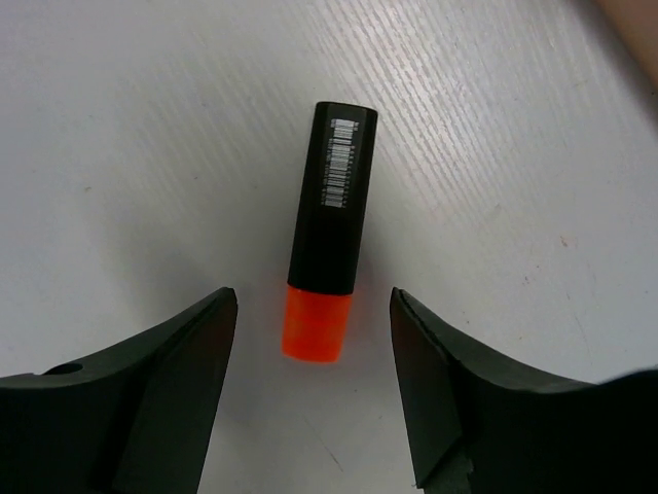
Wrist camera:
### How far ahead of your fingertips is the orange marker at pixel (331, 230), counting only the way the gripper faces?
Approx. 1.0 inches

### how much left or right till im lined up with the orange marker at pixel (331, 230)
0.3 inches right

